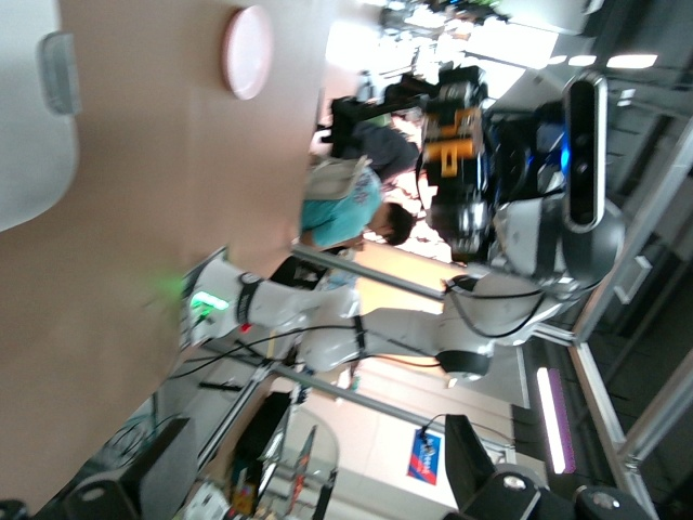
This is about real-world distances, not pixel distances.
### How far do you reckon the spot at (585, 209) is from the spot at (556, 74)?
It's about 11.1 cm.

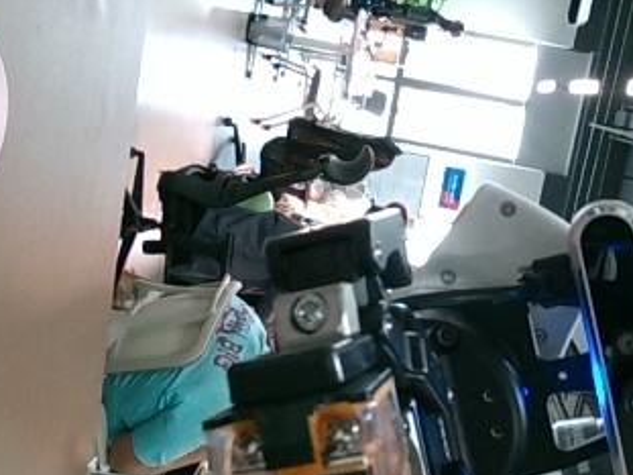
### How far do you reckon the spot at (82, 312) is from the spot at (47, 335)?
It's about 13.7 cm.

